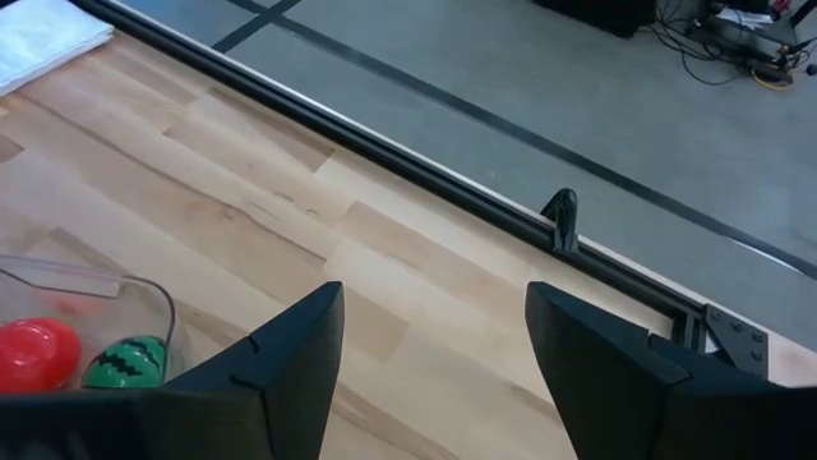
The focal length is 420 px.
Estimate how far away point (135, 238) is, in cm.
37.5
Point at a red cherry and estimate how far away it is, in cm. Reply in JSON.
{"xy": [41, 346], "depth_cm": 28.3}
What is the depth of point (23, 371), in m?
0.274
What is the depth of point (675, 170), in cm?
181.7
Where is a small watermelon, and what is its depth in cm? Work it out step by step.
Pixel: (129, 364)
Edge pixels: (91, 362), (164, 362)
Size in pixels = 164 - 91 = 73 px
Physical size: about 4.5 cm
Distance from the camera = focal length * physical size / size in pixels = 420 * 4.5 / 73 = 25.9 cm
